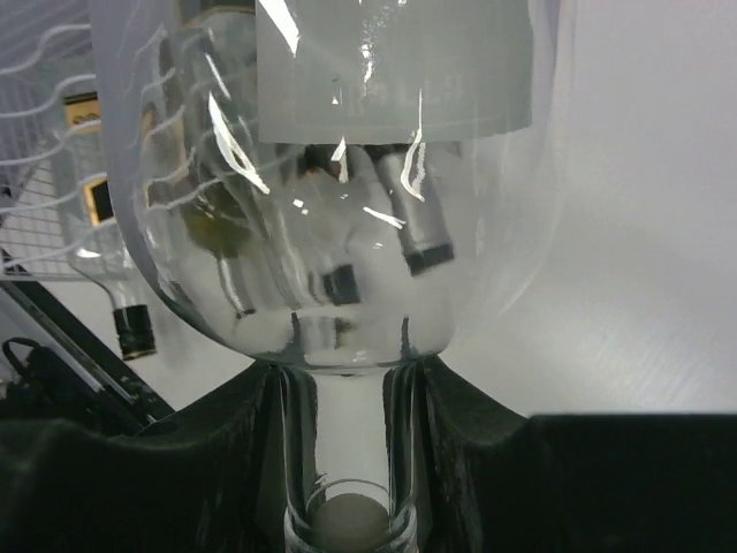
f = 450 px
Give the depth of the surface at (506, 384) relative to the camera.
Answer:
Depth: 379 mm.
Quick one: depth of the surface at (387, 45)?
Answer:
92 mm.
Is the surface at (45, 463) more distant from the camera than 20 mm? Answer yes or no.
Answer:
yes
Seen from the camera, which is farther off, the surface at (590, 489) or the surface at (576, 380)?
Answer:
The surface at (576, 380) is further.
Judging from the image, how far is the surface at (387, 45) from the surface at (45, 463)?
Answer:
Around 89 mm, point to point.
